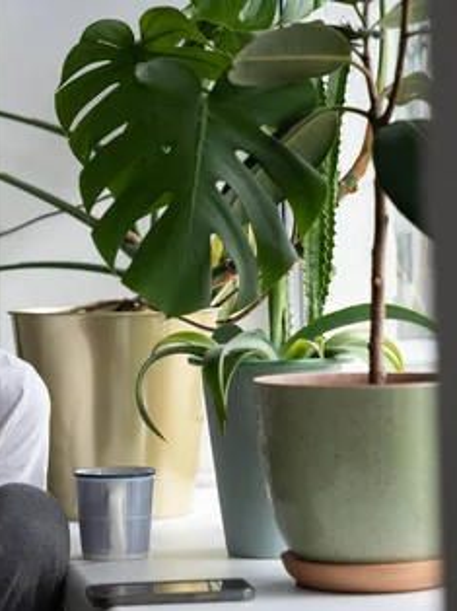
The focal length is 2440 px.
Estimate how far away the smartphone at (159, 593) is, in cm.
225.4
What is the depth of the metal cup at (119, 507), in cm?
246.5
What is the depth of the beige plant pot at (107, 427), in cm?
278.8
